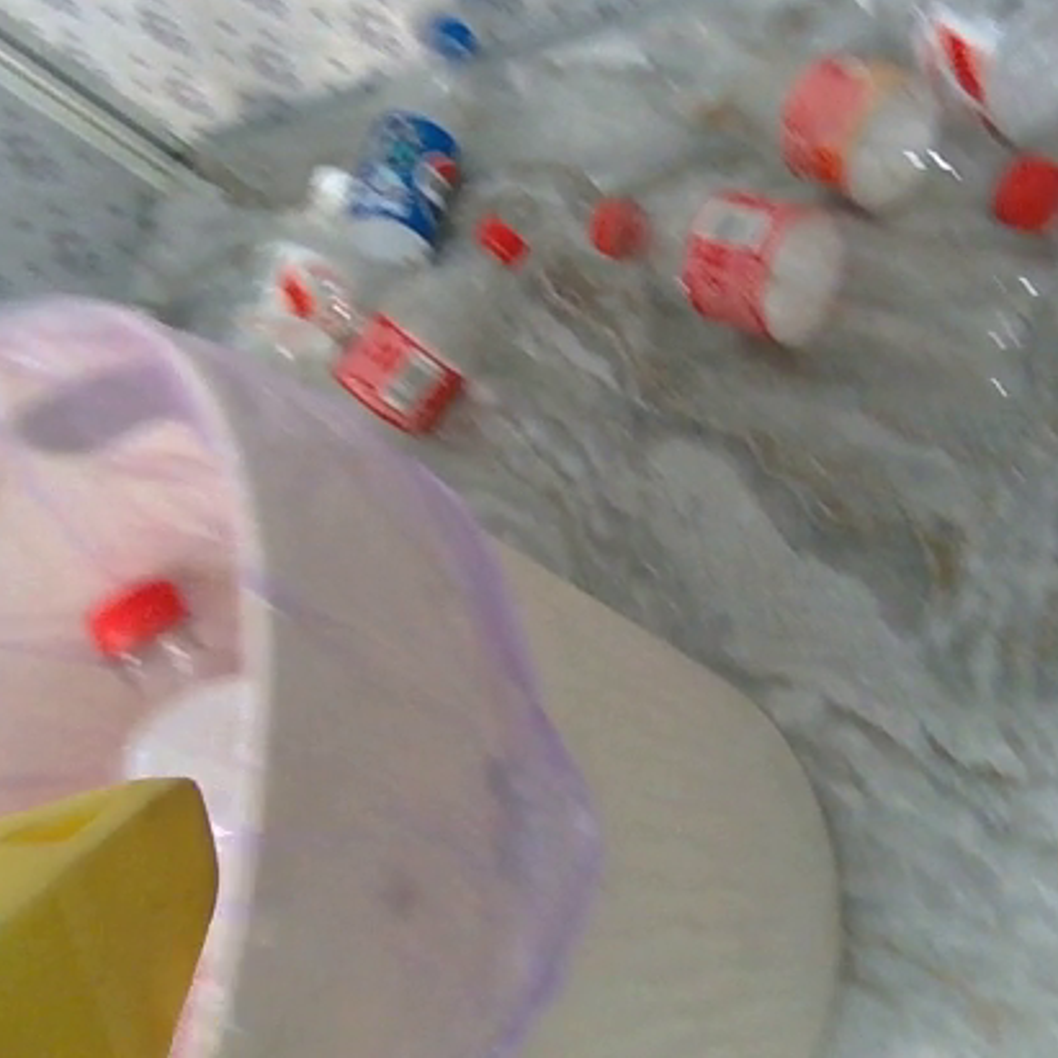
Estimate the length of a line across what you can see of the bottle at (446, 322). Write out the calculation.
Physical size ≈ 6.6 cm
Endpoints: (399, 286), (485, 352)
Apparent size = √((485 − 399)² + (352 − 286)²) = 108 px
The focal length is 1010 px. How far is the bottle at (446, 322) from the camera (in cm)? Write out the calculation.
Depth = focal length × physical size / apparent size = 1010 × 6.6 / 108 = 61.7 cm
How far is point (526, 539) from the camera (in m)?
0.530
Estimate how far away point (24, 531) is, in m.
0.315
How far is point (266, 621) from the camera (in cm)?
16.0
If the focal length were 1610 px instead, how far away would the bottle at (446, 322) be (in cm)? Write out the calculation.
Depth = focal length × physical size / apparent size = 1610 × 6.6 / 108 = 98.4 cm
